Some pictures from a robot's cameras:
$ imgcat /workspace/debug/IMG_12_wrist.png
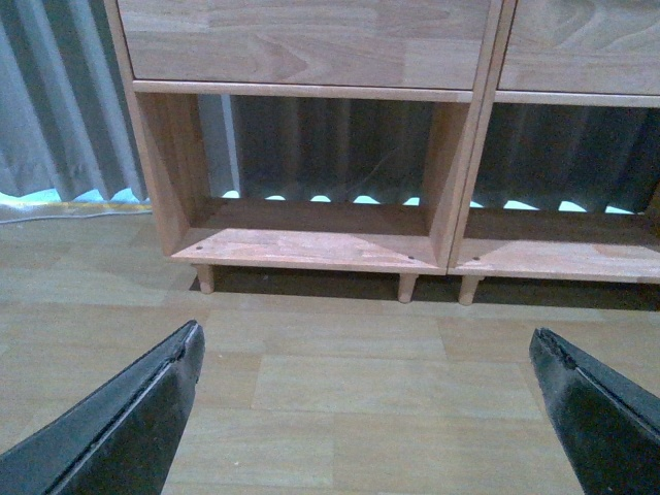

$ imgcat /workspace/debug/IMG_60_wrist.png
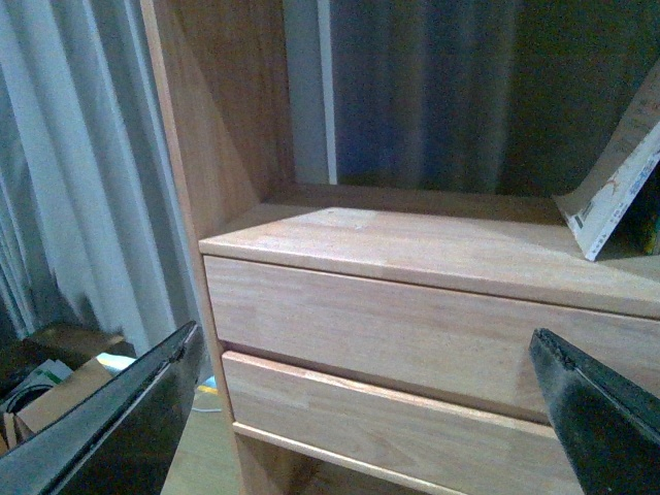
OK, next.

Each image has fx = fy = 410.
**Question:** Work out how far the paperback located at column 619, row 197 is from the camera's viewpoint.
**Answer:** 15.5 inches

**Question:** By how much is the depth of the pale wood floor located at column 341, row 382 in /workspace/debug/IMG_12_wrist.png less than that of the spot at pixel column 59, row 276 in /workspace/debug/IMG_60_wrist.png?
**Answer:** 26.4 inches

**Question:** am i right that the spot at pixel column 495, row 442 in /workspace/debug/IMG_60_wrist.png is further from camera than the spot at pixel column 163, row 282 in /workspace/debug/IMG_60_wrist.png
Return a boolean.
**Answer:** false

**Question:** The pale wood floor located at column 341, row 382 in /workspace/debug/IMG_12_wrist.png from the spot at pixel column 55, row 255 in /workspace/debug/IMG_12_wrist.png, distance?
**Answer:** 32.2 inches

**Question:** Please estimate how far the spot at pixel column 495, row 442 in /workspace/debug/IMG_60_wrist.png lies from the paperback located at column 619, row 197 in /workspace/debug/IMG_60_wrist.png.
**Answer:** 11.8 inches

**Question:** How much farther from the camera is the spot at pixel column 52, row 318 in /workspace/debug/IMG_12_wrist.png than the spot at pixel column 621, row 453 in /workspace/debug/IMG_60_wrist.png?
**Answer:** 31.1 inches

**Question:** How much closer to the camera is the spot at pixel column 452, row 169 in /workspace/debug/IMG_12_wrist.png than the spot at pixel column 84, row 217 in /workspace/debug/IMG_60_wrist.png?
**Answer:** 15.6 inches

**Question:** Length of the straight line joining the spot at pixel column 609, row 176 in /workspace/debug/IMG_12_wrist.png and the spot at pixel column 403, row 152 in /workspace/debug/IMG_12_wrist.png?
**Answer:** 21.6 inches

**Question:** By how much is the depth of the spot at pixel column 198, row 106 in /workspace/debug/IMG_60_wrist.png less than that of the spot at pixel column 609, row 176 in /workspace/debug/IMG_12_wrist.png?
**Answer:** 22.7 inches

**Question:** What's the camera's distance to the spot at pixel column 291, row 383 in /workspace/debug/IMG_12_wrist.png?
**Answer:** 29.4 inches

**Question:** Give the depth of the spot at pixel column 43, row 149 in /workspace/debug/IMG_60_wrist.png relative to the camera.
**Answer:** 46.4 inches

